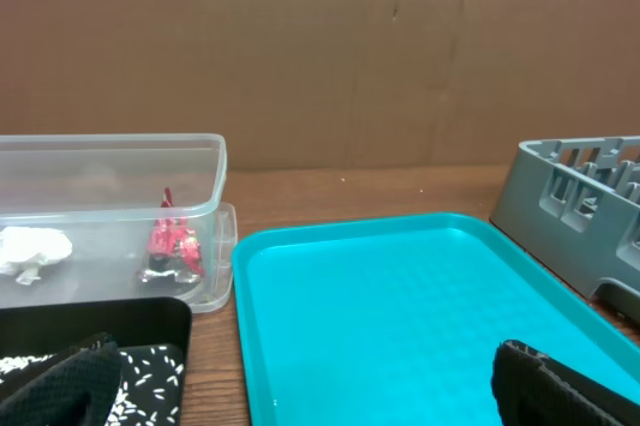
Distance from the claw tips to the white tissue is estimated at 278 millimeters.
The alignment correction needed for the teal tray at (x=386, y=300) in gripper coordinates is 71 millimeters to the right and 155 millimeters down.
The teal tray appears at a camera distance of 360 millimeters.
